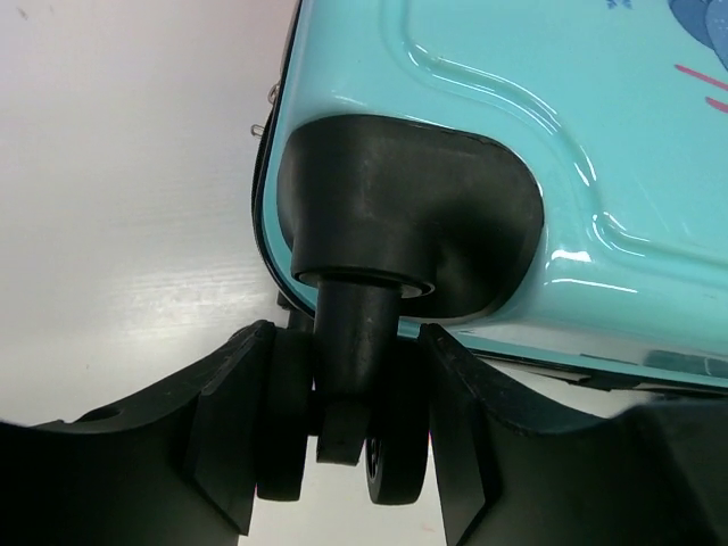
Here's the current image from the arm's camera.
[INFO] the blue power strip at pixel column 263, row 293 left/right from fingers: not found
[INFO] the black twin caster wheel at pixel column 399, row 455 left or right of hand: right
